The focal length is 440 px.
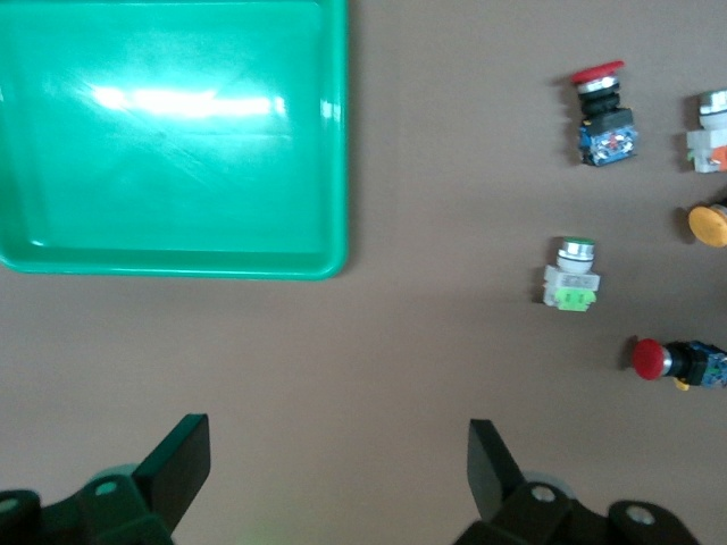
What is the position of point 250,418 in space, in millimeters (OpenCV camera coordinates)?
(-126, 153, 475)

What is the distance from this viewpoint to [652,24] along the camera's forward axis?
1.146 feet

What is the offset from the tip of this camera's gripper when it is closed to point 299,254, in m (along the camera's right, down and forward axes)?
(-0.053, -0.083, 0.251)

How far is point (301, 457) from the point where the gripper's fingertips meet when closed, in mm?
356

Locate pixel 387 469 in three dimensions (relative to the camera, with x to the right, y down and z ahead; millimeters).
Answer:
(23, 213, 486)

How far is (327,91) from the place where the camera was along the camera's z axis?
1.192ft

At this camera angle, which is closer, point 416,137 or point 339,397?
point 416,137

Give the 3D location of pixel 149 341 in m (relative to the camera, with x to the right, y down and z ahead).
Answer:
(-0.226, 0.066, 0.454)

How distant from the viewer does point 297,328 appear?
0.442m

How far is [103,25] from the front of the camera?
0.370m

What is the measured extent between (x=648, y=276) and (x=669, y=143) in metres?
0.119

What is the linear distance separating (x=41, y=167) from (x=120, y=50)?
5.32 inches

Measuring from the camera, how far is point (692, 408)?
44.6 cm

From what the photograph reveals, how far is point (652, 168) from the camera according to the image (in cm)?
38.1

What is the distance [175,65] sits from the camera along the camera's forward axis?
37.6 centimetres

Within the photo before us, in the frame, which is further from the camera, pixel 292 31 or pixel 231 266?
pixel 231 266

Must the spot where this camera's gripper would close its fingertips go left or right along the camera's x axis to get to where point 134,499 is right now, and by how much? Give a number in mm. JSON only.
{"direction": "left", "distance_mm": 43}

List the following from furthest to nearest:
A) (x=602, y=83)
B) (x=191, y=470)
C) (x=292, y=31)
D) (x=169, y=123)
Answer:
(x=169, y=123) → (x=292, y=31) → (x=602, y=83) → (x=191, y=470)

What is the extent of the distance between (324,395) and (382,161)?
0.245 m

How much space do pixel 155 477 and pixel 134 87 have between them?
14.85 inches

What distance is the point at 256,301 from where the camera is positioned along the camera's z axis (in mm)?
436

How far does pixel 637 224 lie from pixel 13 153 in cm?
57.8

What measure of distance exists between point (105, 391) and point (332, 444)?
0.254 meters

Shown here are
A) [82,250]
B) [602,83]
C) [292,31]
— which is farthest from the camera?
[82,250]

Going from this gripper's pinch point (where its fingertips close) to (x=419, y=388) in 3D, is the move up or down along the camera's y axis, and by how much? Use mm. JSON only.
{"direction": "down", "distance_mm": 53}

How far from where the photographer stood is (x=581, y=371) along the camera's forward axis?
0.441m
